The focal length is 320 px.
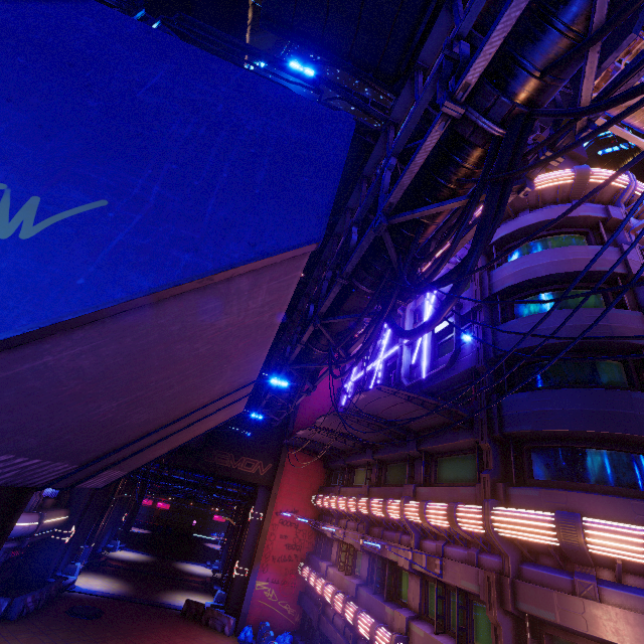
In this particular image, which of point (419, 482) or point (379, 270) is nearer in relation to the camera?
point (379, 270)

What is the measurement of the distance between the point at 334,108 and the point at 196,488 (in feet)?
107

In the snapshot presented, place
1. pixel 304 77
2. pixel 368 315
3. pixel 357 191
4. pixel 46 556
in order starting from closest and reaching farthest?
pixel 304 77 < pixel 368 315 < pixel 357 191 < pixel 46 556

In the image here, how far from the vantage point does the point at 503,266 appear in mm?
14180

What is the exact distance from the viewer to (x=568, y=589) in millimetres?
8219

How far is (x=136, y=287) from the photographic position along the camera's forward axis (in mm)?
2859

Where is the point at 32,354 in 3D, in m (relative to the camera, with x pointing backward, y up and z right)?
(-2.82, -0.29, -2.53)

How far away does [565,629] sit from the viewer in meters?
8.01

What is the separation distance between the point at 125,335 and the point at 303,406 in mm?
28039

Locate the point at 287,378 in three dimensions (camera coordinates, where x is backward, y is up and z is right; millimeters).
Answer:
(-17938, -3167, -1934)

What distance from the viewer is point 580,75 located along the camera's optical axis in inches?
210

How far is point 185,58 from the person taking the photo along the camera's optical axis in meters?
4.50

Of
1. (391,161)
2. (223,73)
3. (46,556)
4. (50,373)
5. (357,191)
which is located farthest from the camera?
(46,556)

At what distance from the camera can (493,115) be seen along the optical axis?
5176 millimetres

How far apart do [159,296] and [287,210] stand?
1.74 metres

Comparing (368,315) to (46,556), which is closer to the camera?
(368,315)

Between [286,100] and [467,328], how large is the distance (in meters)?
14.3

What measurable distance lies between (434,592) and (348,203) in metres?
15.6

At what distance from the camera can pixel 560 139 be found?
17.1 ft

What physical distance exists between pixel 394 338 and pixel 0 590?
96.4ft

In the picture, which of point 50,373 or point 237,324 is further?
point 237,324

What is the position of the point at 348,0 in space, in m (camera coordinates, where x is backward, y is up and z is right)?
(-8.05, 8.04, 0.67)

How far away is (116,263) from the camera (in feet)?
9.52
